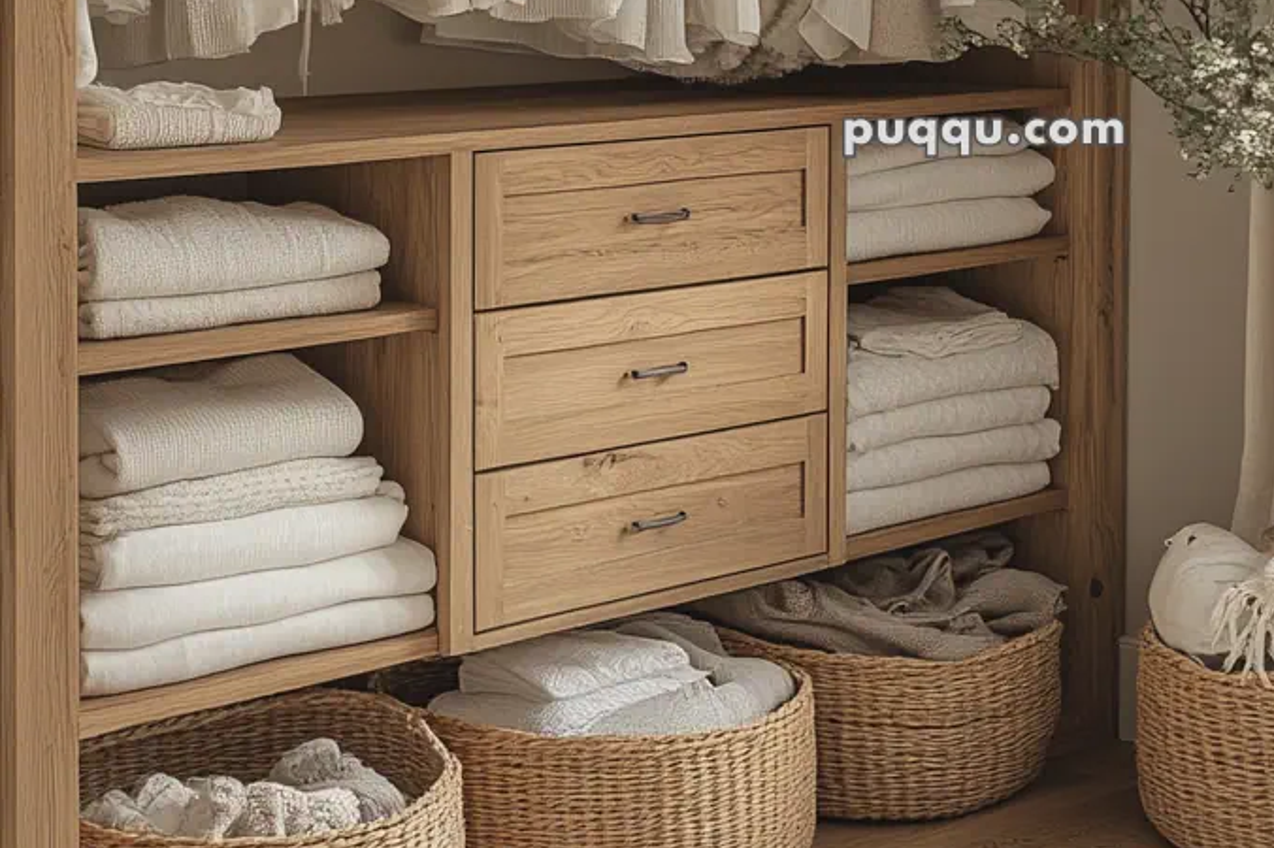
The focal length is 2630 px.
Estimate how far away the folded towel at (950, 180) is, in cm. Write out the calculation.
Opposite edges: (847, 180), (1053, 180)
Actual size ≈ 31.8 cm
Apparent size = 1053 - 847 = 206 px
Distance from the camera = focal length · actual size / apparent size = 2630 · 31.8 / 206 = 406.0 cm
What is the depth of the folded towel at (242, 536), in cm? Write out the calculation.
Opposite edges: (80, 573), (406, 510)
Actual size ≈ 40.6 cm
Apparent size = √((406 - 80)² + (573 - 510)²) = 332 px
Distance from the camera = focal length · actual size / apparent size = 2630 · 40.6 / 332 = 321.6 cm
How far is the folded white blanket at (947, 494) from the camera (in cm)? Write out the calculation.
Opposite edges: (846, 515), (1050, 475)
Actual size ≈ 32.0 cm
Apparent size = √((1050 - 846)² + (515 - 475)²) = 208 px
Distance from the camera = focal length · actual size / apparent size = 2630 · 32.0 / 208 = 404.6 cm
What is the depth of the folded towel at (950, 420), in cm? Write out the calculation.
Opposite edges: (847, 436), (1050, 399)
Actual size ≈ 31.8 cm
Apparent size = √((1050 - 847)² + (436 - 399)²) = 206 px
Distance from the camera = focal length · actual size / apparent size = 2630 · 31.8 / 206 = 406.0 cm
